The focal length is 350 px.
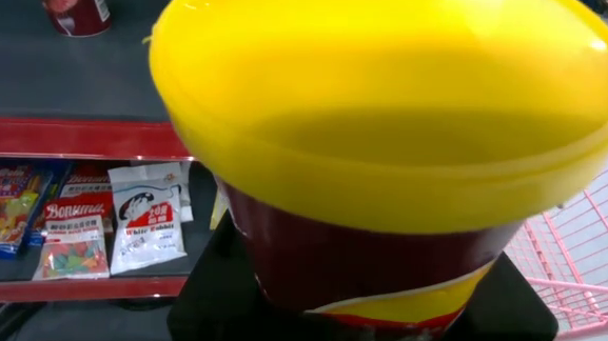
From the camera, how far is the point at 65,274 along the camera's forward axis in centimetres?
64.9

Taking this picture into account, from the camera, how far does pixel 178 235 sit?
69.8cm

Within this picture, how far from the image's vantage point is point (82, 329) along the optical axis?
96.2cm

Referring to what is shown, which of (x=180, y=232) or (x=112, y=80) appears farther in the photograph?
(x=180, y=232)

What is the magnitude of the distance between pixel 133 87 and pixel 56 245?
18.48 inches

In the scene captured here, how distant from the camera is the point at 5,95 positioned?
1.150 ft

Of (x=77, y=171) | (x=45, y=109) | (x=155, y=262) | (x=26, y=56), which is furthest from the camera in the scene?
(x=77, y=171)

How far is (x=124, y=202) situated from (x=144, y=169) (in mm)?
82

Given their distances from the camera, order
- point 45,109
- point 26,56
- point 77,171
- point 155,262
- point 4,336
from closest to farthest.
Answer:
point 45,109 → point 26,56 → point 155,262 → point 77,171 → point 4,336

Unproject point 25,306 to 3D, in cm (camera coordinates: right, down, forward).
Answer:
(-75.8, 37.2, 94.4)

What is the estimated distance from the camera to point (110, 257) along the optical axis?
0.673 meters

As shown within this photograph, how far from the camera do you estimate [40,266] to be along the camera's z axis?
0.650m

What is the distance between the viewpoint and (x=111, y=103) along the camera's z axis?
1.168 ft

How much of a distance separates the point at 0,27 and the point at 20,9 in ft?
0.159

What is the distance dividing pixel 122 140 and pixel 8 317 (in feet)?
3.047

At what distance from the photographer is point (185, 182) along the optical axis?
77.8 centimetres

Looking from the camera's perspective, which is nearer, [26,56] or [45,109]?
[45,109]

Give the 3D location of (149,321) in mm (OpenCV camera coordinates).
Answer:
(-445, 434, 987)

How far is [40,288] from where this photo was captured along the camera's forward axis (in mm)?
649

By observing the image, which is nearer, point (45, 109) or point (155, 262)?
point (45, 109)

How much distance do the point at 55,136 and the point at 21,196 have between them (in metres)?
0.504

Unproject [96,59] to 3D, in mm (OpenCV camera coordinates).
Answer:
(-245, -131, 404)

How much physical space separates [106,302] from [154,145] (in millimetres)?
869
